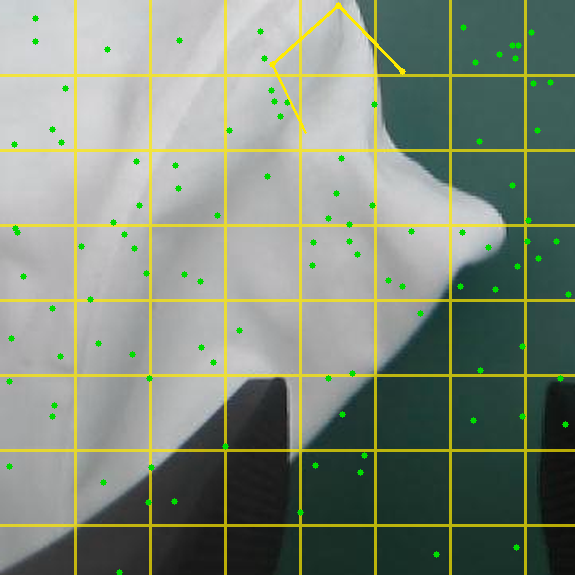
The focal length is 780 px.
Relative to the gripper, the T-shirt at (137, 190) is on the left.
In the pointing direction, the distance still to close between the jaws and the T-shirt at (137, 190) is 7.4 centimeters.
